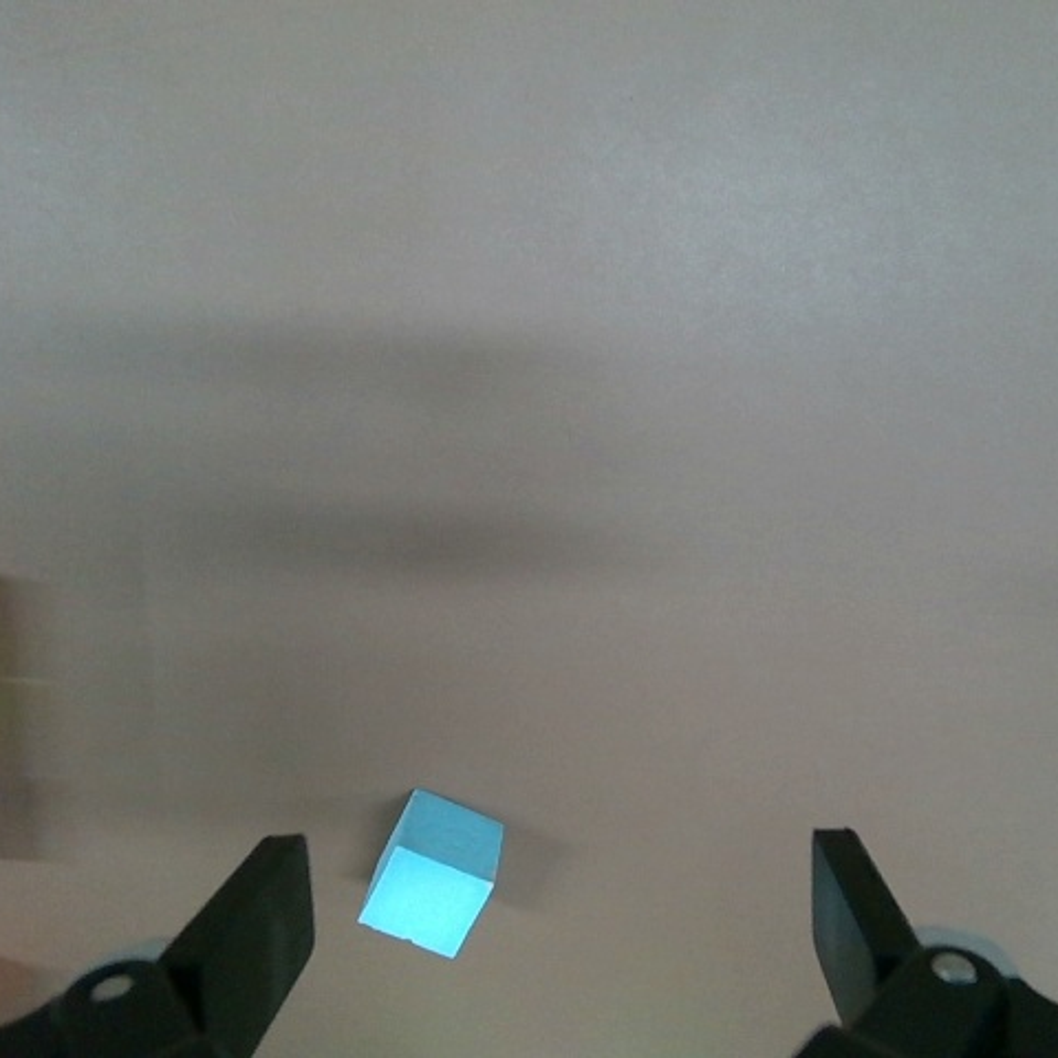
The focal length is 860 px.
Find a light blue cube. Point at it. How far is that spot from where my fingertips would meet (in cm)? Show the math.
Where the fingertips would meet: at (563, 843), depth ≈ 16.4 cm
Light blue cube: at (430, 887), depth ≈ 48.5 cm
Forward = object depth - fingertip depth = 48.5 - 16.4 = 32.1 cm
Right of the fingertips ≈ -9.7 cm
Down from the fingertips ≈ 14.3 cm
Total distance = sqrt(forward^2 + right^2 + down^2) = sqrt(32.1^2 + (-9.7)^2 + 14.3^2) = 36.5 cm
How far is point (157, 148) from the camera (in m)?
0.425
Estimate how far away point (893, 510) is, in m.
0.487
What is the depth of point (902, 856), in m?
0.553
